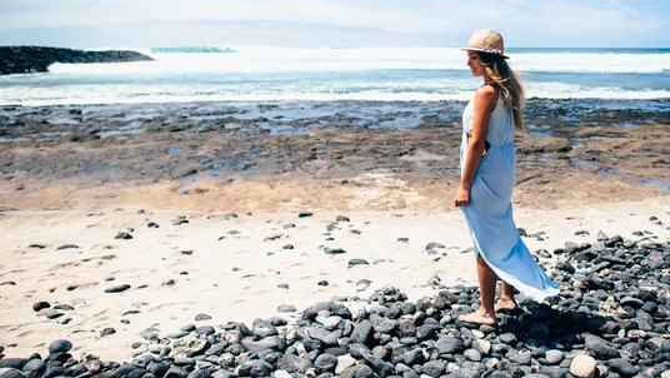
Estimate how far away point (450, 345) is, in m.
3.301
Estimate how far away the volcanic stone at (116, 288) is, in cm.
432.0
